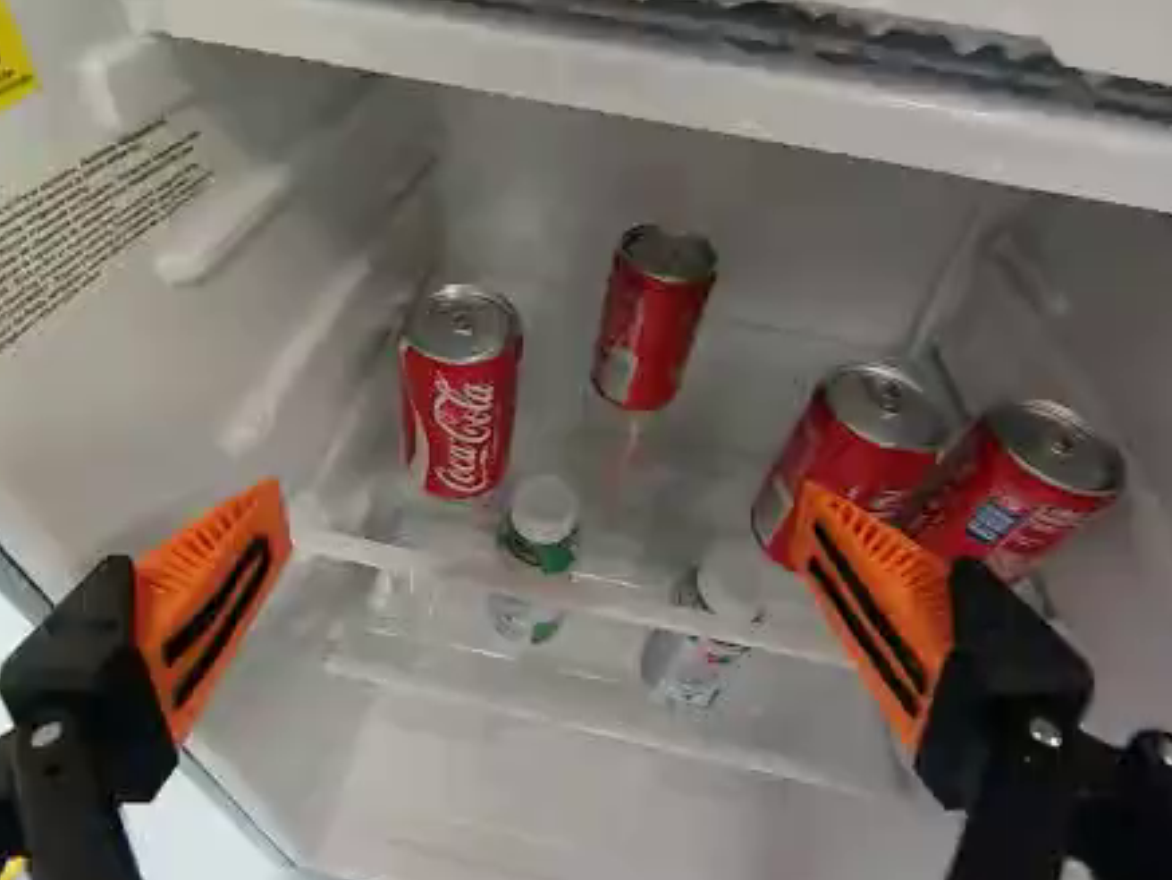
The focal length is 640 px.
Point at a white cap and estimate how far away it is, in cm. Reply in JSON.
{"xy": [543, 511], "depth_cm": 38.4}
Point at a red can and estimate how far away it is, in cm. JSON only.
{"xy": [457, 342], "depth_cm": 28.5}
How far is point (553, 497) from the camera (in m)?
0.388
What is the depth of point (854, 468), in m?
0.272
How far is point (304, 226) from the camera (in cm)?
28.2
